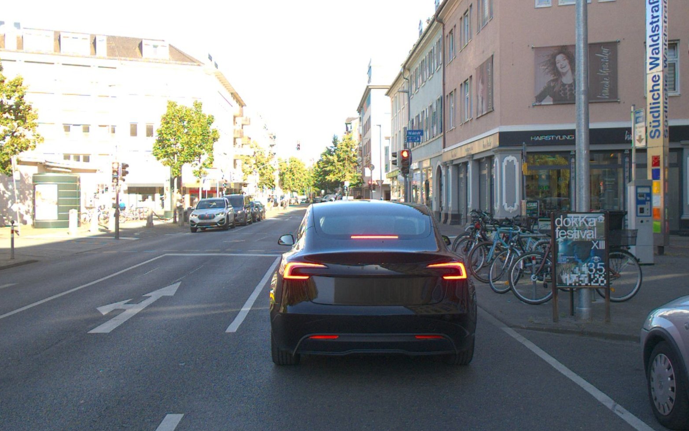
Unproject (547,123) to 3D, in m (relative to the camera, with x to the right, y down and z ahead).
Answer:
(7.68, -3.31, 26.77)

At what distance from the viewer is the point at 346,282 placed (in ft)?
18.7

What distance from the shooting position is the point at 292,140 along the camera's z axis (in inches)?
2539

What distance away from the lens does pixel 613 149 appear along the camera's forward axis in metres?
26.2

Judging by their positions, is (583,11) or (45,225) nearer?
(583,11)

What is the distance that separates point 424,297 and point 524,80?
2289cm

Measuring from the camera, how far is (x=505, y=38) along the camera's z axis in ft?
89.1

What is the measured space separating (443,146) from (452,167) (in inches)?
103

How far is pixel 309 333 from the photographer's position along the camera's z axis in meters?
5.79

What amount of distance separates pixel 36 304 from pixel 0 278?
16.6ft

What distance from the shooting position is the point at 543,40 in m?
26.7

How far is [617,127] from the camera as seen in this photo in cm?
2588

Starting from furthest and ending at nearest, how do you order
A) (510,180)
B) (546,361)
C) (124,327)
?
(510,180)
(124,327)
(546,361)

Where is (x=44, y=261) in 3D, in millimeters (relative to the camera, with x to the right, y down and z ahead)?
(-8175, 1178, 19486)

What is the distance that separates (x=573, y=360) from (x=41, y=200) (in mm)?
34330

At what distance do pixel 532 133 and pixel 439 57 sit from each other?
16.3m

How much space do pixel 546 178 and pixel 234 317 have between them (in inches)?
962

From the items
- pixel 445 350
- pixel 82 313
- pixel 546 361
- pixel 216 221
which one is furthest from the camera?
pixel 216 221

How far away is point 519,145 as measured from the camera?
27.0m

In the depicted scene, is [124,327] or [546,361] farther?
[124,327]

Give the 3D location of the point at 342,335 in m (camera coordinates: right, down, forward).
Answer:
(-0.01, 0.91, 5.70)

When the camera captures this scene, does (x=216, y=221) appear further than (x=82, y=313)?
Yes

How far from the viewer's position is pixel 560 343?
7.39 metres
